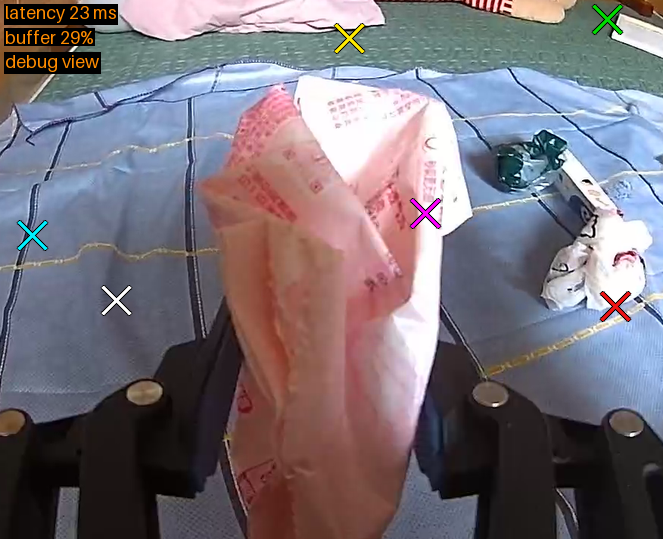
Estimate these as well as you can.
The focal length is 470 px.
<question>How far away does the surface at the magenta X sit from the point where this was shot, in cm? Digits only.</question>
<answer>9.3</answer>
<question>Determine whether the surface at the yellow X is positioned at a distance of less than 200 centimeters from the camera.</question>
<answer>Yes.</answer>
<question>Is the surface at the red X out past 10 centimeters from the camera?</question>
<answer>Yes.</answer>
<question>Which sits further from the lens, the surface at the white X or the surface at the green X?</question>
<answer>surface at the green X</answer>
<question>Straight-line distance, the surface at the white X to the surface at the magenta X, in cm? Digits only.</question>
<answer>28.6</answer>
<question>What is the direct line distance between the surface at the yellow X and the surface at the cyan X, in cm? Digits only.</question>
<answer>63.3</answer>
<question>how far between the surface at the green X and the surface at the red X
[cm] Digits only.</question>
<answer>124.4</answer>
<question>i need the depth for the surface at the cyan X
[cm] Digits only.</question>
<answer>35.3</answer>
